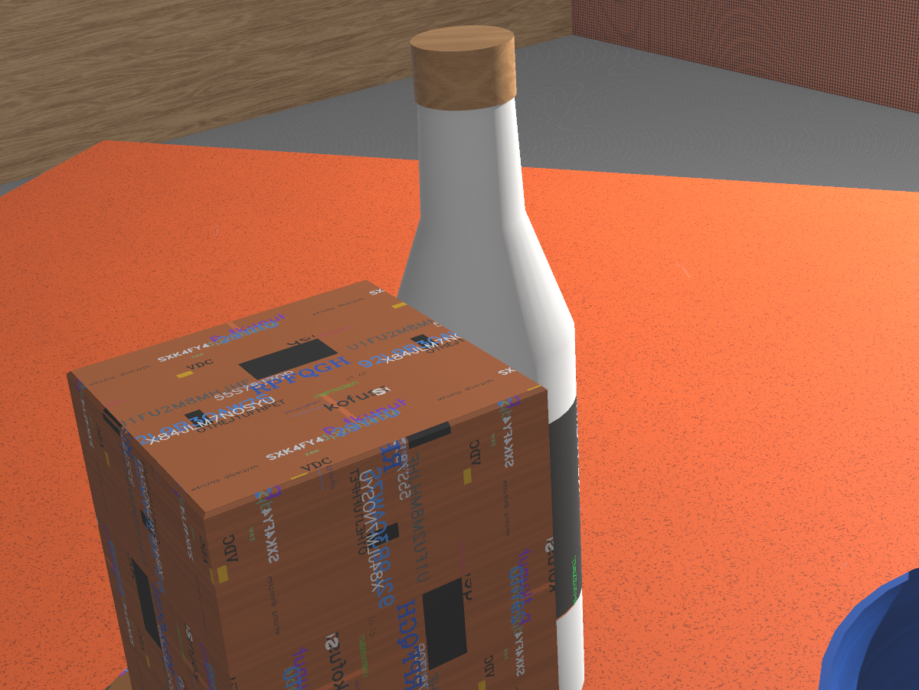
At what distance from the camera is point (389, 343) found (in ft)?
0.962

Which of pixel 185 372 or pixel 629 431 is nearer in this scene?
pixel 185 372

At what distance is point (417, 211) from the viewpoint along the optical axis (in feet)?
3.061

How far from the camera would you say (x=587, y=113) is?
12.111 feet

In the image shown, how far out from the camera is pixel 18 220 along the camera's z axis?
96.7cm

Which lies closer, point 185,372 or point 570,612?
point 185,372

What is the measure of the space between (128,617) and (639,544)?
0.301 metres

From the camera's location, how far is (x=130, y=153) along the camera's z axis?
42.81 inches

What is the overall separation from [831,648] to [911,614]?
4.5 centimetres

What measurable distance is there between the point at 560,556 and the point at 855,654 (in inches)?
3.82

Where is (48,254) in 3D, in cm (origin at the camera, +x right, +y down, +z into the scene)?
(-26.6, -5.9, 90.6)

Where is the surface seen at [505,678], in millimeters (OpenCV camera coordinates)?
(10, 70, 294)

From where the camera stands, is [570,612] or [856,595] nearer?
[570,612]

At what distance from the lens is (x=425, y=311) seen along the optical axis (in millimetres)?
420

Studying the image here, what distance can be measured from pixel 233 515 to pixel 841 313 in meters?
0.570

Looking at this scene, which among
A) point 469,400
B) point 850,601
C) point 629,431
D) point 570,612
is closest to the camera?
point 469,400

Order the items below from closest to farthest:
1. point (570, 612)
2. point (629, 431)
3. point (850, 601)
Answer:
point (570, 612)
point (850, 601)
point (629, 431)

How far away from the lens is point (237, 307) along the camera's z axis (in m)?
0.811

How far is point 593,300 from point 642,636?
301 mm

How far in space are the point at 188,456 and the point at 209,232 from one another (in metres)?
0.683

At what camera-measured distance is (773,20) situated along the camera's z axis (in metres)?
3.789

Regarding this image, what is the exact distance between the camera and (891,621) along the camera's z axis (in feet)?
1.482

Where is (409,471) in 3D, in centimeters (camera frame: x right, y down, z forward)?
(-0.9, 2.4, 26.0)
